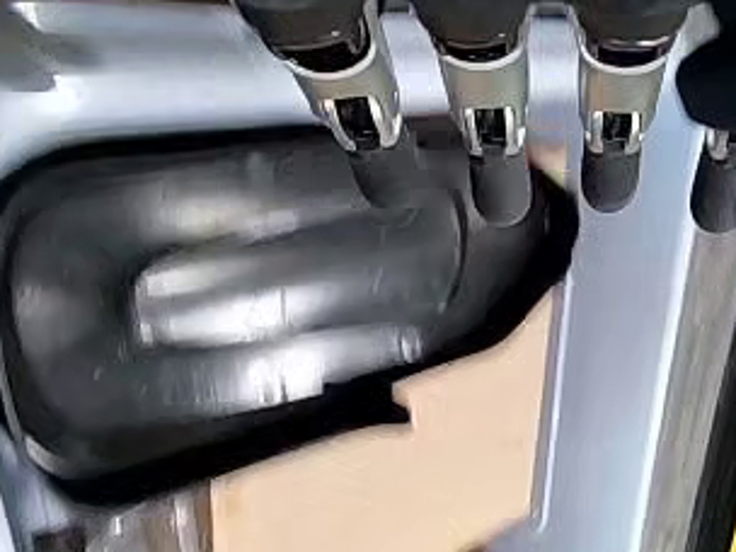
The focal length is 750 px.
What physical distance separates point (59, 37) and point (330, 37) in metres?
0.116

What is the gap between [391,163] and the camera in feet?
0.532

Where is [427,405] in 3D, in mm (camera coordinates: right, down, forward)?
(33, 74, 429)

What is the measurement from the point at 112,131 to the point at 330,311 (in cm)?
14.3

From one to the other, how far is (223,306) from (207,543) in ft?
0.408

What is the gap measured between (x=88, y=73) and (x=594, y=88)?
0.429 ft

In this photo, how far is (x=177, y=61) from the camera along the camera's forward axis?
0.230 m

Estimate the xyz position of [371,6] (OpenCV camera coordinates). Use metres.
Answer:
(0.002, -0.041, 0.126)

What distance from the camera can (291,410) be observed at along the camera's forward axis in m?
0.362

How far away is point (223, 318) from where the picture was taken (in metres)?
0.325

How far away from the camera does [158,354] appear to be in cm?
31.2

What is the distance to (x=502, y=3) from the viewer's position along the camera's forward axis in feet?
0.305

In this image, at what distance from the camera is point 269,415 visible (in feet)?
1.166

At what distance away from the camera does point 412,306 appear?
1.283ft

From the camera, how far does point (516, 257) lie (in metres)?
0.430

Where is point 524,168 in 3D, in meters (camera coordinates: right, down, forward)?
(0.036, -0.025, 0.174)

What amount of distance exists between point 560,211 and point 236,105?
9.24 inches
